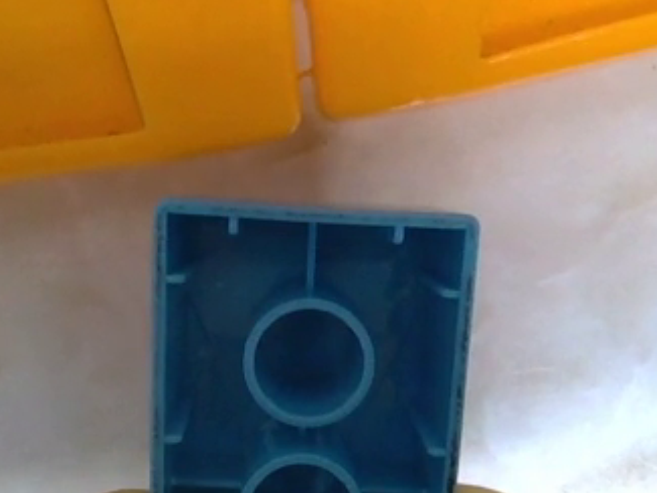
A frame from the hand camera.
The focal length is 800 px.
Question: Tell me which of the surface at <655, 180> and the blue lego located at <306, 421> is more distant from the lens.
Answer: The surface at <655, 180>

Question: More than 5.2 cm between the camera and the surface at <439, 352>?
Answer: Yes

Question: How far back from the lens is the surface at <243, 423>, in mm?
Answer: 85 mm

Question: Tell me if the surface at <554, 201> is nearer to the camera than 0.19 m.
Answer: Yes

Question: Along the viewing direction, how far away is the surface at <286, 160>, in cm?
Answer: 11 cm

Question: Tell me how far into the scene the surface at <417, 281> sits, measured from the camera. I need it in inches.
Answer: 3 in

